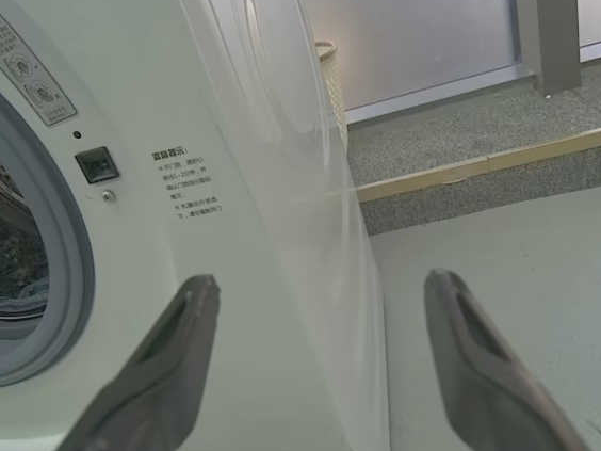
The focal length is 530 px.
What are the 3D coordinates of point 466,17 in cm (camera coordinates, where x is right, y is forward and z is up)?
(38.1, 118.4, 47.9)

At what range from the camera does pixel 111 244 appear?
1.223 ft

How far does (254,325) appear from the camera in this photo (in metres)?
0.374

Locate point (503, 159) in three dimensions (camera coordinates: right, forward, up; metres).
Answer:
(0.383, 0.978, 0.125)

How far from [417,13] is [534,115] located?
0.361m

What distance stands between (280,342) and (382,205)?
2.291 feet

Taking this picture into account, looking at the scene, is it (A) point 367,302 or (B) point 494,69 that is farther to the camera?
(B) point 494,69

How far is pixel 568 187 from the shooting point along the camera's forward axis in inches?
39.04

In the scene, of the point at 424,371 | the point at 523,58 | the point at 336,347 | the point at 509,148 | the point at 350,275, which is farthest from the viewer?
the point at 523,58

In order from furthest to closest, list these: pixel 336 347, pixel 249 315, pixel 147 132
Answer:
pixel 336 347, pixel 249 315, pixel 147 132

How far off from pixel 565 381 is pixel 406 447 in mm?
217

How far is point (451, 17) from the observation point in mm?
1187

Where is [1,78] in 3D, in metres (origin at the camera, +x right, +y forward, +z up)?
(-0.178, 0.316, 0.088)

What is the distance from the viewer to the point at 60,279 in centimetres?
39.0

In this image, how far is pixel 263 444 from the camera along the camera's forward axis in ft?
1.452

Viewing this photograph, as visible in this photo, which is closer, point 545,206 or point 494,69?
point 545,206

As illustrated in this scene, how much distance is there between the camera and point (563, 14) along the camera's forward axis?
3.415 ft

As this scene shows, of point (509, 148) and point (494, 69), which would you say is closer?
point (509, 148)

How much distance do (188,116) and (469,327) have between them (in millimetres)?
240

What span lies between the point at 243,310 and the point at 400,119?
986 mm

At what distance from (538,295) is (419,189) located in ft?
1.039

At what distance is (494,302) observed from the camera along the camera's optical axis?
0.810m

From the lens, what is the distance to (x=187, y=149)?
12.13 inches
